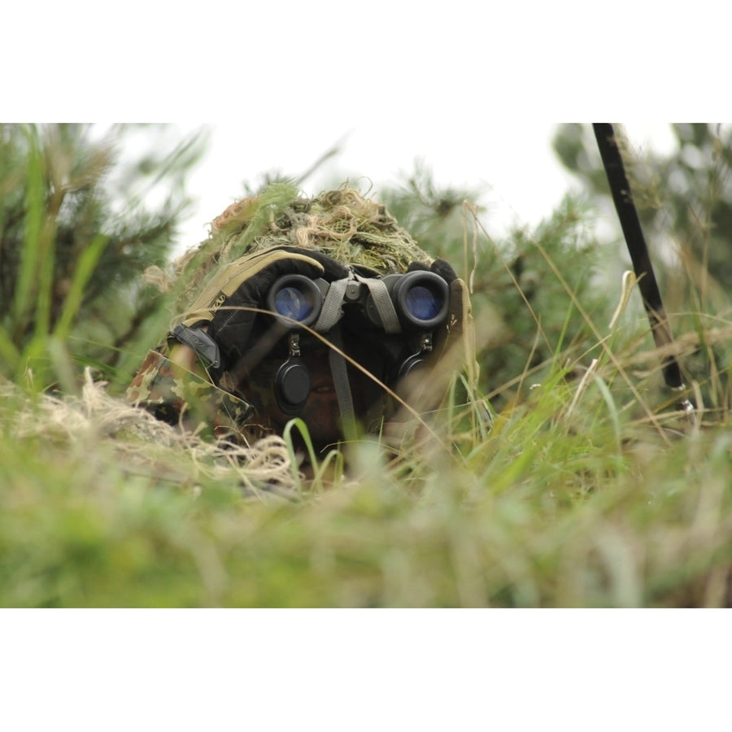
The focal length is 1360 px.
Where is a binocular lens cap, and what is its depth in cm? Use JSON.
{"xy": [292, 385], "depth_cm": 135.5}
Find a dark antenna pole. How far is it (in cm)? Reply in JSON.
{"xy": [638, 251], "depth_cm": 144.8}
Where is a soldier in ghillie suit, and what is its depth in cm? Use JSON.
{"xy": [308, 323], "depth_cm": 135.3}
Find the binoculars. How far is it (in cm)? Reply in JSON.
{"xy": [359, 298], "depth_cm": 139.5}
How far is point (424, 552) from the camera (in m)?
0.902
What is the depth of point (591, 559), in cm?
90.9
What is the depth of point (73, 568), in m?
0.882
